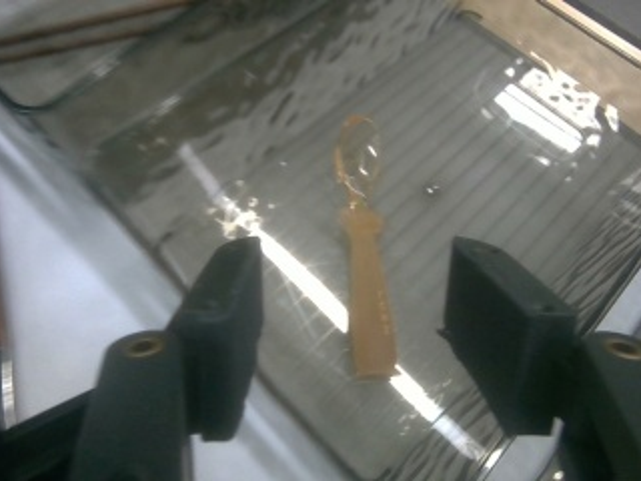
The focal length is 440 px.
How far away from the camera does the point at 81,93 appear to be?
6.07 inches

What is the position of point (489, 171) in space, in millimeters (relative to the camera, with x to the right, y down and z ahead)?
(92, -38, 239)

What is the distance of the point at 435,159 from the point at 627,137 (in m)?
0.119

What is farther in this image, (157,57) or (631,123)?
(631,123)

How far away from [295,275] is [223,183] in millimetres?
59

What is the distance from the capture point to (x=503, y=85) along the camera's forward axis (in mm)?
264

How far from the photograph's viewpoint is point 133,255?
0.208 metres

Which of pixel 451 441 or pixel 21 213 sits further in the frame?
pixel 21 213

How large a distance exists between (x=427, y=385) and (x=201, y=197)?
0.137 m

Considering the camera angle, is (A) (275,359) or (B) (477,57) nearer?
(A) (275,359)

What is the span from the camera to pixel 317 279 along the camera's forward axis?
0.208 metres

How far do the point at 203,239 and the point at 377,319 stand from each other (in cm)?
9.2

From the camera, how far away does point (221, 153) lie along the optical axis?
7.78 inches

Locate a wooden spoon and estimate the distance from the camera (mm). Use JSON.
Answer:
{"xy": [363, 261], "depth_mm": 206}

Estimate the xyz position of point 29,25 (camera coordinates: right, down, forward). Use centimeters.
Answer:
(-17.3, -12.8, 25.3)

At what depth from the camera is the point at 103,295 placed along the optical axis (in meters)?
0.199

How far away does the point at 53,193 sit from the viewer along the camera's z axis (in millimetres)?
218

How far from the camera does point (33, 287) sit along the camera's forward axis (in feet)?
0.652
